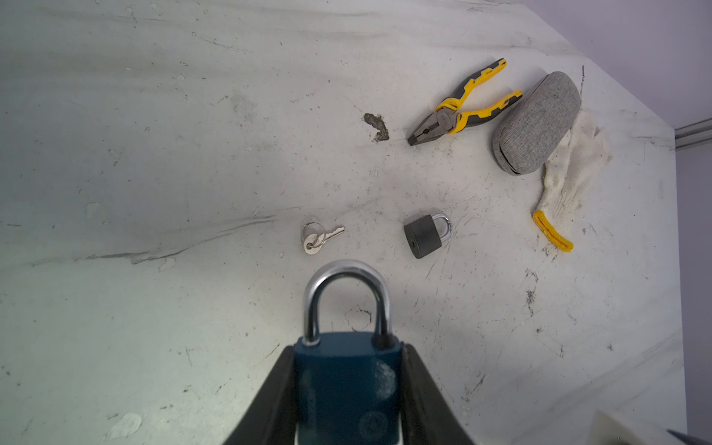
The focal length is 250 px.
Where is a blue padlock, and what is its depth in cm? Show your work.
Pixel: (347, 365)
Endpoints: (294, 352), (400, 352)
Size in the image = 400 − 294 = 106 px
Actual size ≈ 3.5 cm
Distance from the camera = focal length × actual size / size in the image = 250 × 3.5 / 106 = 8.3 cm
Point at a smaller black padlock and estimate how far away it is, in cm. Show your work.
Pixel: (424, 238)
Endpoints: (421, 217), (437, 248)
Size in the image = √((437 − 421)² + (248 − 217)²) = 35 px
Actual size ≈ 3.2 cm
Distance from the camera = focal length × actual size / size in the image = 250 × 3.2 / 35 = 22.9 cm
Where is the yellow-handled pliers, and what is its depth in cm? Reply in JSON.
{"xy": [443, 122], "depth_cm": 25.7}
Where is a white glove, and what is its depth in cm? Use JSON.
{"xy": [579, 156], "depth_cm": 33.5}
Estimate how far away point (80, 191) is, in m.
0.163
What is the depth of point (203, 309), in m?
0.178
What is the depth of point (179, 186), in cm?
18.2
